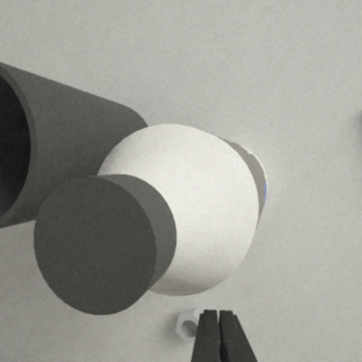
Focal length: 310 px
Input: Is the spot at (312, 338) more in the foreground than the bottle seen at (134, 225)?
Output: No.
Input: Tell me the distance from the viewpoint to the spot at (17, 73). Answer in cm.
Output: 12.6
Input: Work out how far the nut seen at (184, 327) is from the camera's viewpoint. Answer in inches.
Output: 8.9
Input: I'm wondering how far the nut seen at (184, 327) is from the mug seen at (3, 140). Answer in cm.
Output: 17.2
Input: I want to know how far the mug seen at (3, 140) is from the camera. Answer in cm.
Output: 18.8
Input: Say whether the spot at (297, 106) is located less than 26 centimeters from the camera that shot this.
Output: Yes.
